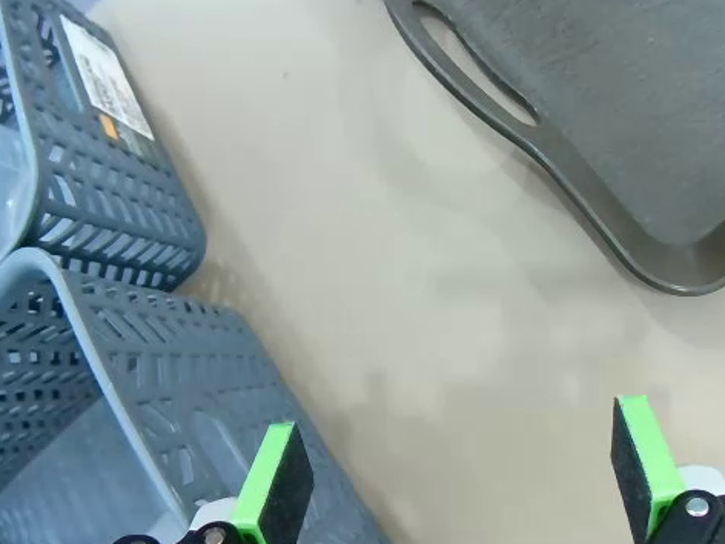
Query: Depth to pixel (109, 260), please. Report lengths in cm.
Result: 22 cm.
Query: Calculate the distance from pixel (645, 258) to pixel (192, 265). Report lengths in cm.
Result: 22 cm.
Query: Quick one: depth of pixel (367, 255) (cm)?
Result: 26 cm.
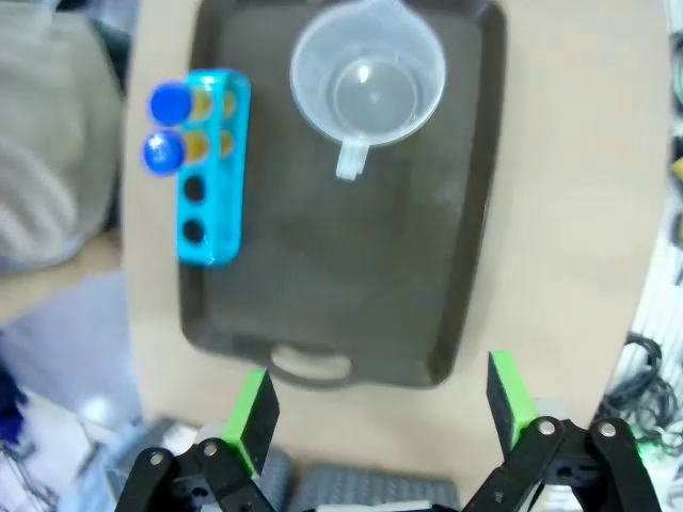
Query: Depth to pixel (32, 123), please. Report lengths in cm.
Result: 29 cm.
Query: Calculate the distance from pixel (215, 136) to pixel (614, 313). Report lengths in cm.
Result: 44 cm.
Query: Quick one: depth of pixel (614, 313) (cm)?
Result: 36 cm.
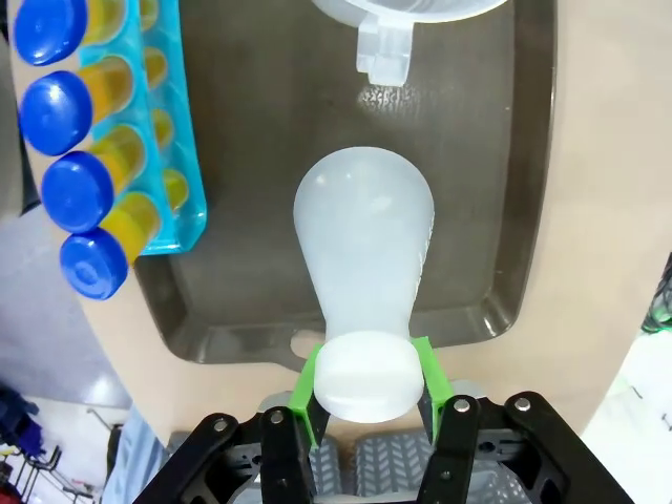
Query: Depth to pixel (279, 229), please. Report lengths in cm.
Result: 27 cm.
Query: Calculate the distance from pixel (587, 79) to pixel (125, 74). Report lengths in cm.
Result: 30 cm.
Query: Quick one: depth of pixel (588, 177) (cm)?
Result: 26 cm.
